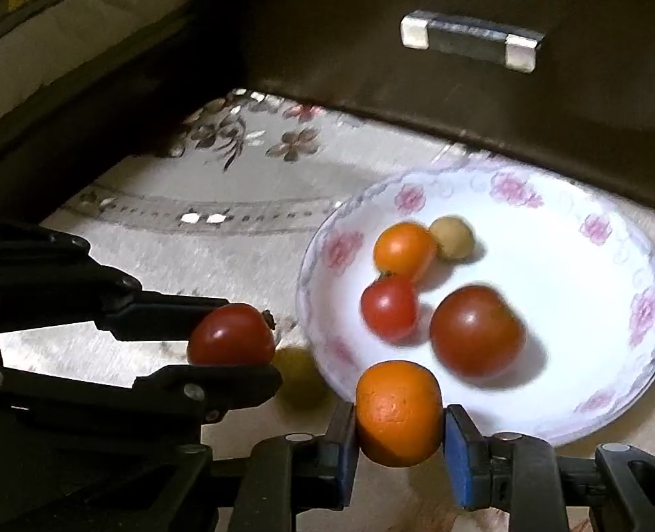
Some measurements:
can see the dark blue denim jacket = no
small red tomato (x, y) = (389,308)
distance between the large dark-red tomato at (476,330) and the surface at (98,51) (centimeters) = 38
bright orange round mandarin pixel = (399,413)
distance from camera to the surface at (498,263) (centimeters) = 26
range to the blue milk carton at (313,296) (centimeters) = not visible
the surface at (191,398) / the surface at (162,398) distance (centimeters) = 1
